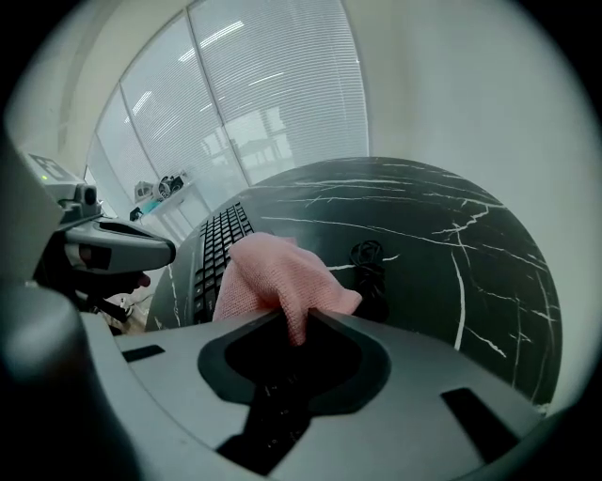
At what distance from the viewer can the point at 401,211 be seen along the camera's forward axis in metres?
0.21

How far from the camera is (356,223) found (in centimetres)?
21.2

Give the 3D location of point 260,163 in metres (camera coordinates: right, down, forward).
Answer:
(-0.347, -0.637, 1.096)

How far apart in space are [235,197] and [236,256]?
389 millimetres

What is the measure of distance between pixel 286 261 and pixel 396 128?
3.958 ft

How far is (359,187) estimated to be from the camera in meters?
0.30

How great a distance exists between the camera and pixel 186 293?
176 millimetres

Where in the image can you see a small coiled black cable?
(369, 255)

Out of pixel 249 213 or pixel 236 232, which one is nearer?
pixel 236 232

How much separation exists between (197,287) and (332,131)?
1.19 metres

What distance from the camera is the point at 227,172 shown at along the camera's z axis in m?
1.15

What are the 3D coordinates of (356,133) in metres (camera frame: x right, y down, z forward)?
(0.417, -0.784, 0.873)

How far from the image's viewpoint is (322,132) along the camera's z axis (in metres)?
0.90

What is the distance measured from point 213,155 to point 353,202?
1.35 meters

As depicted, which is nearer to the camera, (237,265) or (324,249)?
(237,265)

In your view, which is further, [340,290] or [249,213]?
[249,213]

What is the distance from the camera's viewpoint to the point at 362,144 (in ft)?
3.01

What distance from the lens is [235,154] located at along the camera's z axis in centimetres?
104.1
